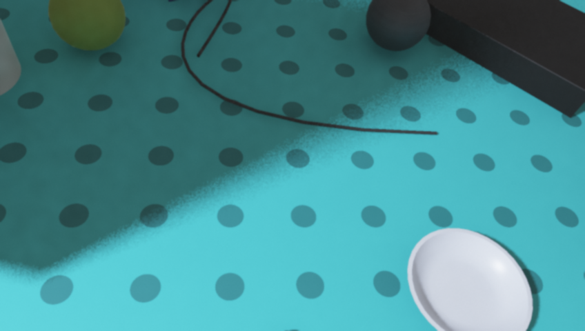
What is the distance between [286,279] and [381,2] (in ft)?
0.966

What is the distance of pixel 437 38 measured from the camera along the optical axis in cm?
54.1

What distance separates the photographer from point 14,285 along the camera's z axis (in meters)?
0.321

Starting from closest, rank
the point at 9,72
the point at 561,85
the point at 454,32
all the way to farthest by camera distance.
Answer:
1. the point at 9,72
2. the point at 561,85
3. the point at 454,32

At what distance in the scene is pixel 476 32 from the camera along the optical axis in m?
0.506

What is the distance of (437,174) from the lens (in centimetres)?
42.4

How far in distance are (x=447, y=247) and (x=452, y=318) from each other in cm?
5.4

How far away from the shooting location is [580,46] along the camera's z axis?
510 mm

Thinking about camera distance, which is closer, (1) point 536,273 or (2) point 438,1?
(1) point 536,273

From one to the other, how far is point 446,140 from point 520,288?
0.506 ft

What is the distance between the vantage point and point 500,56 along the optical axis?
503 mm

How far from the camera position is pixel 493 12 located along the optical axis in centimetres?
52.8

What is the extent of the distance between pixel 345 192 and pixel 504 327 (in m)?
0.154

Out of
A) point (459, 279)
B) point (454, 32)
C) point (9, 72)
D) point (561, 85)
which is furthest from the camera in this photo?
point (454, 32)

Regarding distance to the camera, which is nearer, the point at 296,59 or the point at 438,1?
the point at 296,59

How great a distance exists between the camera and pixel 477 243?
370 mm

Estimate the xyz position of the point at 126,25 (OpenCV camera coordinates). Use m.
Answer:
(-0.171, -0.144, 0.491)

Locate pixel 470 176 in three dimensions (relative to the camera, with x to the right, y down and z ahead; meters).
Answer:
(0.160, 0.010, 0.428)

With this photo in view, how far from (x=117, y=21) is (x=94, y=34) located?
0.025m

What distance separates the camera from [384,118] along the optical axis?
1.504ft

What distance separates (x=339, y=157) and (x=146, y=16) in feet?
0.852

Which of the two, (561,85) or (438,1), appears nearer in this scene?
(561,85)

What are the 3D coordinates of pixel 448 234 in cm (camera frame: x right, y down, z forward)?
(12.0, 5.4, 36.9)
